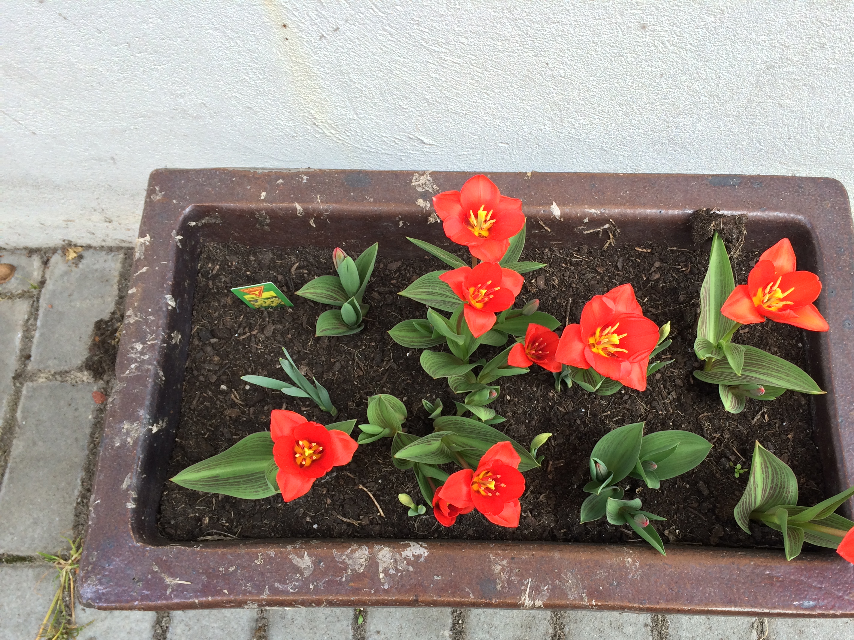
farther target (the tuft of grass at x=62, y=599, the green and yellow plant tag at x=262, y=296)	the tuft of grass
